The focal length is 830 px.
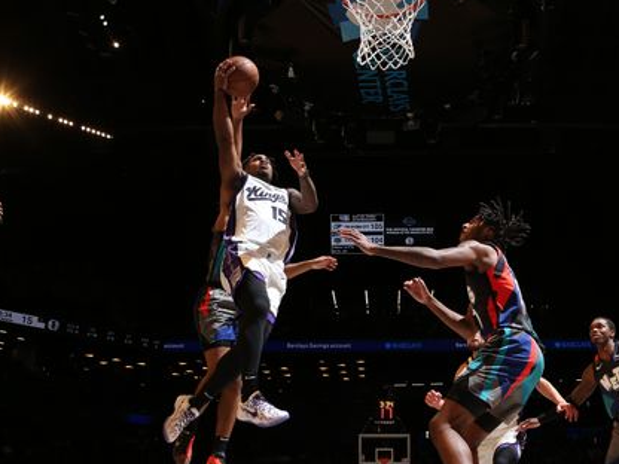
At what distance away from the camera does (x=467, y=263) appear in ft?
15.2

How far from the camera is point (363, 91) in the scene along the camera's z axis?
15350mm

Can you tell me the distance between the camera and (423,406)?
28.8 m

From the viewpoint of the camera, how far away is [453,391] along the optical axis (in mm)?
4453

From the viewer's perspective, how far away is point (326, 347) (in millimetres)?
25566

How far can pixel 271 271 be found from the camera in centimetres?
490

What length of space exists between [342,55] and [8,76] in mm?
6890

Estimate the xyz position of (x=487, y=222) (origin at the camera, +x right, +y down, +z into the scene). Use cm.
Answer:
(107, -6, 494)

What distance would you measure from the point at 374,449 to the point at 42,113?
13.1 m

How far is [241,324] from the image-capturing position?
480 cm

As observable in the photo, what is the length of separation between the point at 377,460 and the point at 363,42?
1611 centimetres

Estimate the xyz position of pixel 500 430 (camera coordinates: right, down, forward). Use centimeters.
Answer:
(169, 176, 726)

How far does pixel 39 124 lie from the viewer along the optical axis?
1818cm

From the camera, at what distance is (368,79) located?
1488cm

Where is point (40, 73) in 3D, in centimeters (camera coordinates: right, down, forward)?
(-515, -305, 1631)

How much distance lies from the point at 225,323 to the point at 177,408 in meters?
0.67
